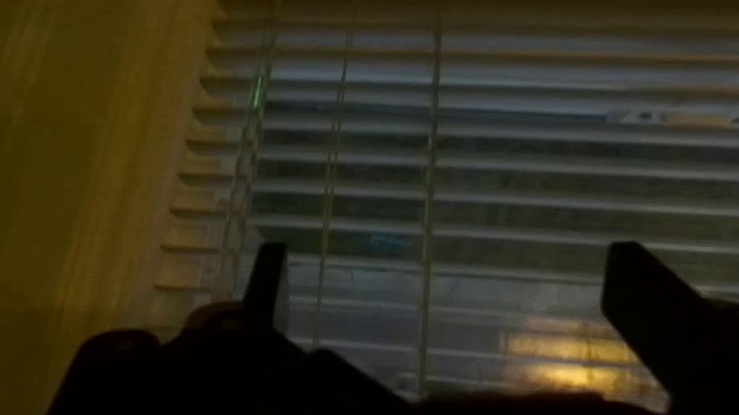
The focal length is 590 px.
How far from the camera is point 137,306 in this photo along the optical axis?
0.275m

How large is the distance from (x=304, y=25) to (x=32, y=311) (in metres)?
0.202

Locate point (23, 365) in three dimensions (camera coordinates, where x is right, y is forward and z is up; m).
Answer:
(-0.147, 0.247, -0.067)

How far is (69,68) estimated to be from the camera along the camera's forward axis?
11.40 inches

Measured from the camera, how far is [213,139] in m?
0.310

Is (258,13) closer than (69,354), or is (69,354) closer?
(69,354)

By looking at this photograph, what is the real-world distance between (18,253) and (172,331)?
7.7 centimetres

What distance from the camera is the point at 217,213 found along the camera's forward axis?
0.301 meters

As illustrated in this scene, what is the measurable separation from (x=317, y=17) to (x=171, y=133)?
0.349ft

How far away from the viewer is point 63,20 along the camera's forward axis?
0.975 feet

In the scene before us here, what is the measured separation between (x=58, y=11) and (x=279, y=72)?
0.390 feet

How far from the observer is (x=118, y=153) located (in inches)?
11.10

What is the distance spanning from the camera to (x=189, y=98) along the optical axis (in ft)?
1.017

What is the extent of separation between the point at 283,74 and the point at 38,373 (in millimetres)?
188

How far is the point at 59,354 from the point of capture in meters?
0.251

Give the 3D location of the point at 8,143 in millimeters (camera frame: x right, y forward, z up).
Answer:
(-172, 273, 31)

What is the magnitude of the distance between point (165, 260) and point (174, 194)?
3.4cm

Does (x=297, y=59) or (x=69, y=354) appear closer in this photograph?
(x=69, y=354)

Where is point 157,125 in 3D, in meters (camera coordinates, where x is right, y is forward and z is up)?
(-0.108, 0.295, 0.042)

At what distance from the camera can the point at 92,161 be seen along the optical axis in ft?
0.910
